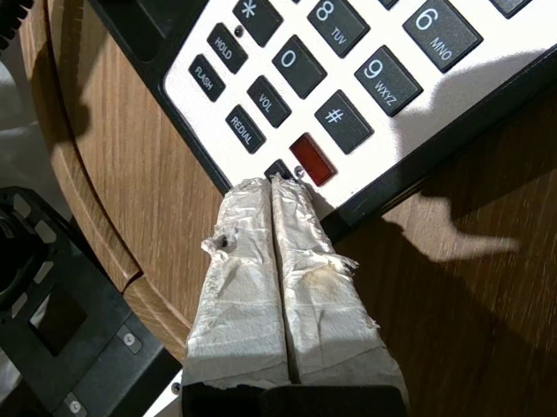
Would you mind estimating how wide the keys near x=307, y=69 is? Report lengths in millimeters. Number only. 11
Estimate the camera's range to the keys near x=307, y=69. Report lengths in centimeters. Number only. 12.8
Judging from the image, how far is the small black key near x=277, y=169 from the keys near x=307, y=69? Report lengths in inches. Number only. 1.3
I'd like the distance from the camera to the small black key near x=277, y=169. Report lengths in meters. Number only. 0.140
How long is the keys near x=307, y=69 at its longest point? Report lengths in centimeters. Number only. 1.7
